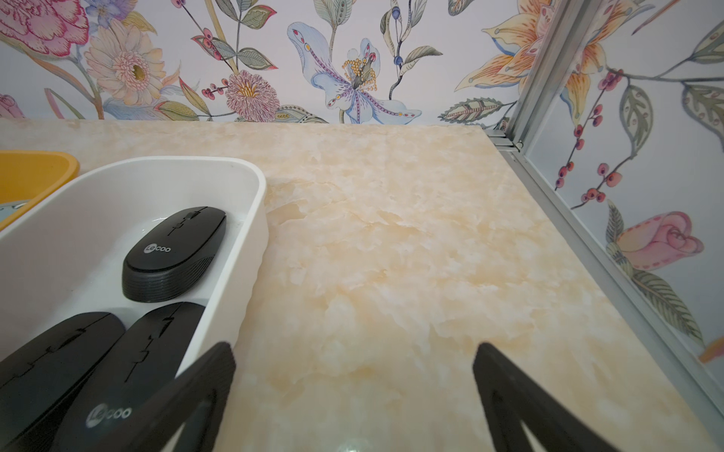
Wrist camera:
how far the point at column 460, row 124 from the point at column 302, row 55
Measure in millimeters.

296

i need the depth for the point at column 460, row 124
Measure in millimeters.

465

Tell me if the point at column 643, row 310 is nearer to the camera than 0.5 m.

yes

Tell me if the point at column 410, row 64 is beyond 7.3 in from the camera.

yes

